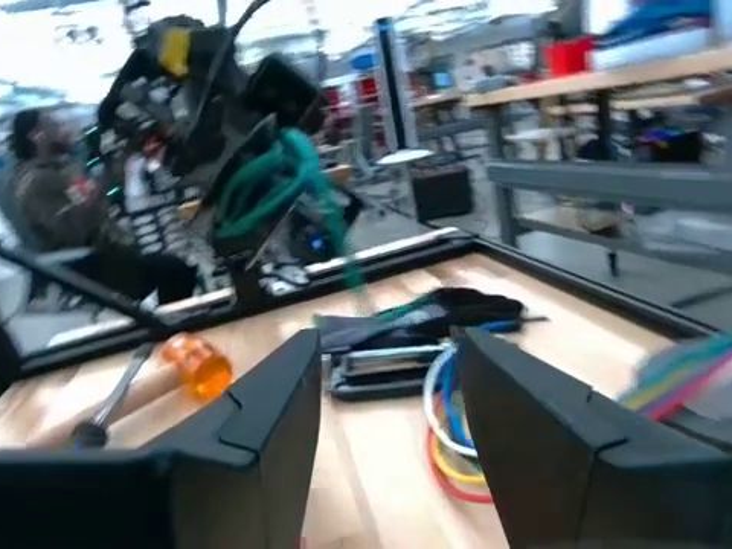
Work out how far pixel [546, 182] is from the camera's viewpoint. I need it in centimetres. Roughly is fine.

About 191cm.

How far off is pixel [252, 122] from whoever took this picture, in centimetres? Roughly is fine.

About 32cm.

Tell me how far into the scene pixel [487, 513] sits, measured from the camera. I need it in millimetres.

About 315mm.

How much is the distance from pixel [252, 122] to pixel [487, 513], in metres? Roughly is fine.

About 0.29m.

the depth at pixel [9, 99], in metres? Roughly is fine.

About 4.37m.

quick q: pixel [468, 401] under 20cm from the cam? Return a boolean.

True

